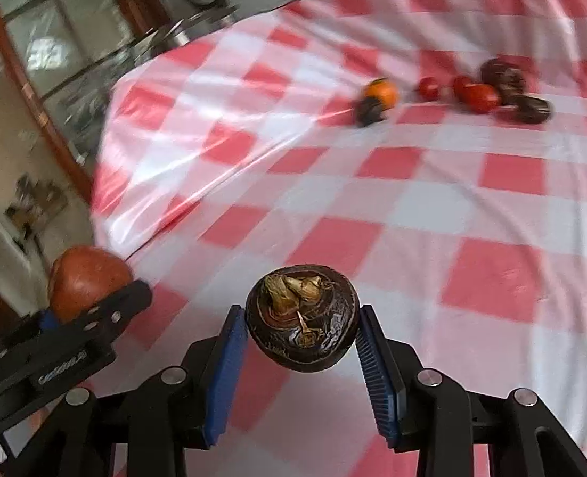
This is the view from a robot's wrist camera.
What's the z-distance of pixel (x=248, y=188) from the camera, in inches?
Approximately 13.9 in.
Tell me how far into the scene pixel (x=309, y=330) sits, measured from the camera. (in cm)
Depth: 10.8 cm.
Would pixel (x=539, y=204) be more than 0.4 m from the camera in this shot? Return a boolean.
false
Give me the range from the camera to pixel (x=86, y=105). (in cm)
Looks like 129.6 cm.
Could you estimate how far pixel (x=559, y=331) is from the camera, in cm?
I'd say 11.9 cm.
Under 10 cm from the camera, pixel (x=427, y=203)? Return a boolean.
false
